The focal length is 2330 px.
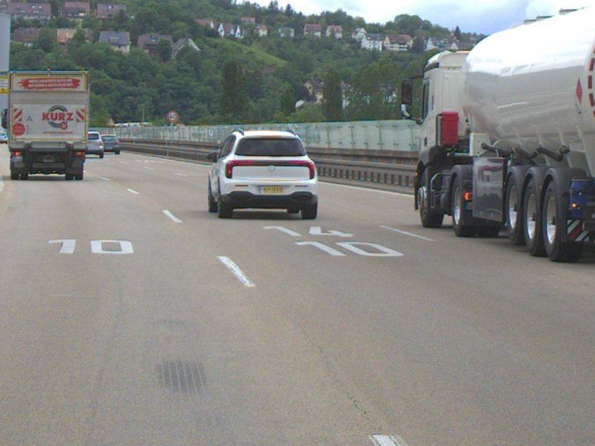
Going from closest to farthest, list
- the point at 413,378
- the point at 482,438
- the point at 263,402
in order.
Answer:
the point at 482,438, the point at 263,402, the point at 413,378

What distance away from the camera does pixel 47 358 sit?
54.0 feet

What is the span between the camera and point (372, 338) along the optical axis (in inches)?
729

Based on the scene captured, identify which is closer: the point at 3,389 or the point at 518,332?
the point at 3,389

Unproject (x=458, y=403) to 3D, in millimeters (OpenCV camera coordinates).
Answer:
(952, 1066, 13937)

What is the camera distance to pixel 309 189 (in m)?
42.6

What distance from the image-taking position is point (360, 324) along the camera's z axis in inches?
780

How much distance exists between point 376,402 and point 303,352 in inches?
129

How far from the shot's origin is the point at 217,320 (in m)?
20.1

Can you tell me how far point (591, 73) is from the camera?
2925 cm

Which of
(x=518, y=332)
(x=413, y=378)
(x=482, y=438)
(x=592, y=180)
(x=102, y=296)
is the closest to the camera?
(x=482, y=438)

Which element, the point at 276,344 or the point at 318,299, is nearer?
the point at 276,344

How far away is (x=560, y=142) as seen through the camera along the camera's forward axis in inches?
1245

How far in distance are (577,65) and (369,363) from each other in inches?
570

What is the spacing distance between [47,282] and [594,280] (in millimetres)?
6282

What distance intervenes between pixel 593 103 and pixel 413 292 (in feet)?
19.6

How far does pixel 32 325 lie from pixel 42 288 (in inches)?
181

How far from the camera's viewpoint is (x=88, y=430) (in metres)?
12.4

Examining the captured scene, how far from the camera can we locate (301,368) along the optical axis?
15.9 meters

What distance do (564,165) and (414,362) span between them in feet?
52.6

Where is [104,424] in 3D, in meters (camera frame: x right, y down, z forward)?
(-1.06, 1.09, 12.71)

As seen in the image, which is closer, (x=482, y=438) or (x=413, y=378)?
(x=482, y=438)

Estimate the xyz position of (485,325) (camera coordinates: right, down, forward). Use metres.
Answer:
(1.61, 0.87, 20.01)
